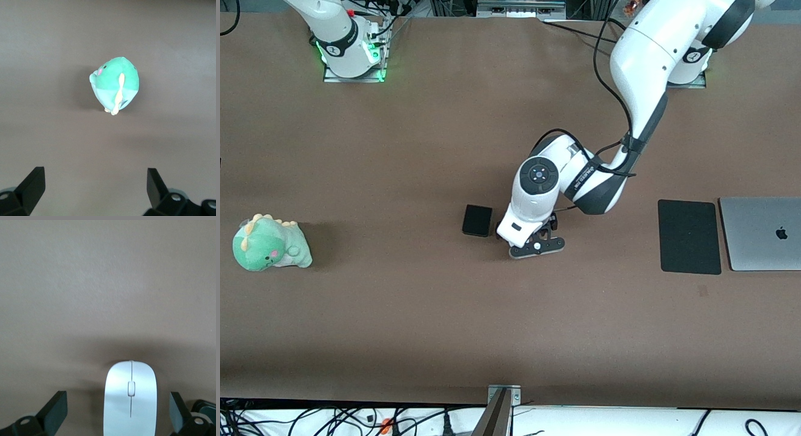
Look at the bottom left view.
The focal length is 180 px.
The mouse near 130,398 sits 3.3 centimeters from the gripper's fingertips.
